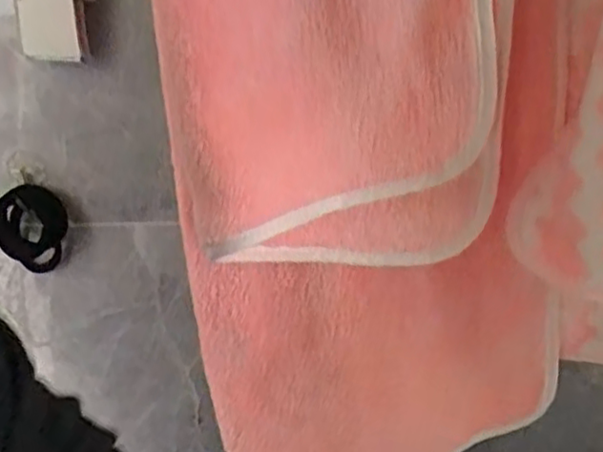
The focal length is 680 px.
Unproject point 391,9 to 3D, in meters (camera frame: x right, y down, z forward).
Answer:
(0.039, -0.094, 0.296)

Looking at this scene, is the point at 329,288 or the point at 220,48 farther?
the point at 329,288

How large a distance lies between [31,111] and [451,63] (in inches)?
11.81

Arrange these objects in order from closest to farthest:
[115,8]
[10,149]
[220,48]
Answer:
[220,48] < [115,8] < [10,149]

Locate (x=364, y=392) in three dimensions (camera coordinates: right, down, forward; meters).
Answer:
(0.034, 0.090, 0.368)

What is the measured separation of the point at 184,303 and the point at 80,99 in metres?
0.17

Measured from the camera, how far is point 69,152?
19.04 inches

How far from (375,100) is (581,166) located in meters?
0.09

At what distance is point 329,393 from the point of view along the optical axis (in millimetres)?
370

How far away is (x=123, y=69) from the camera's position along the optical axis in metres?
0.46

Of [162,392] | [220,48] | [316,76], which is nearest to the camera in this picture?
[220,48]

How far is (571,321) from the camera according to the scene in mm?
387

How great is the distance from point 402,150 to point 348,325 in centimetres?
10.2

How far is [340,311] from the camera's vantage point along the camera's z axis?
1.157ft

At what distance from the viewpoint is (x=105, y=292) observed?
0.53m

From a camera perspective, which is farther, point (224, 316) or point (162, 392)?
point (162, 392)

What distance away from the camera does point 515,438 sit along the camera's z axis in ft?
1.82

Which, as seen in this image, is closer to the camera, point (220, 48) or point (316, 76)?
point (220, 48)

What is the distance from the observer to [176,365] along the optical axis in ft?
1.77

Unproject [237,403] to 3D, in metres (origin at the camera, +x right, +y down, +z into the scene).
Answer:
(-0.036, 0.099, 0.380)

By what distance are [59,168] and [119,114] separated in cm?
6.0

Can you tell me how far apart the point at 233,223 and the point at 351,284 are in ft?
0.35

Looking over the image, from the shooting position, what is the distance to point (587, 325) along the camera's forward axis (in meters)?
0.38
